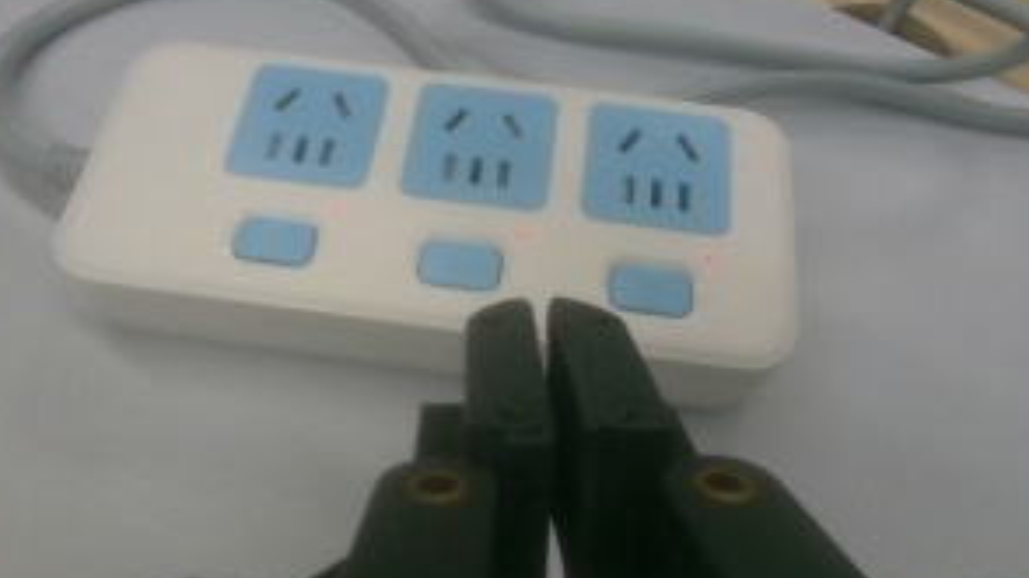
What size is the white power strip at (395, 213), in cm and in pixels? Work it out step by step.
True size ≈ 16.3 cm
Opposite edges: (84, 171), (792, 268)
Size in the image = √((792 − 84)² + (268 − 171)²) = 715 px
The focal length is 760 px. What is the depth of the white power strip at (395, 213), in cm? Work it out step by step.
Distance from the camera = focal length × true size ÷ size in the image = 760 × 16.3 ÷ 715 = 17.3 cm
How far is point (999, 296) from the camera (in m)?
0.20
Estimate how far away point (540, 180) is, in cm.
17.7
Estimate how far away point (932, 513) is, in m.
0.17
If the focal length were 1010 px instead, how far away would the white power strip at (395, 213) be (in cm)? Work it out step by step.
Distance from the camera = focal length × true size ÷ size in the image = 1010 × 16.3 ÷ 715 = 23.0 cm
